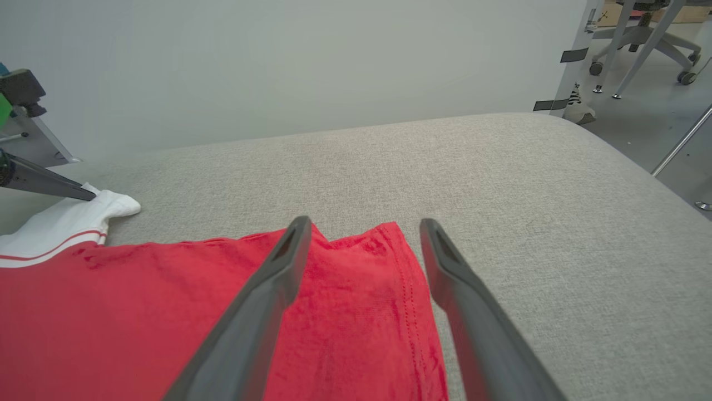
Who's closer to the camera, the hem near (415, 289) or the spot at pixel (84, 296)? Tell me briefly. The nearer one is the hem near (415, 289).
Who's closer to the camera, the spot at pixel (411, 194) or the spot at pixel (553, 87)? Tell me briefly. The nearer one is the spot at pixel (411, 194).
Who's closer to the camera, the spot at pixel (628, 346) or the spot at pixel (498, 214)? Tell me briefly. The nearer one is the spot at pixel (628, 346).
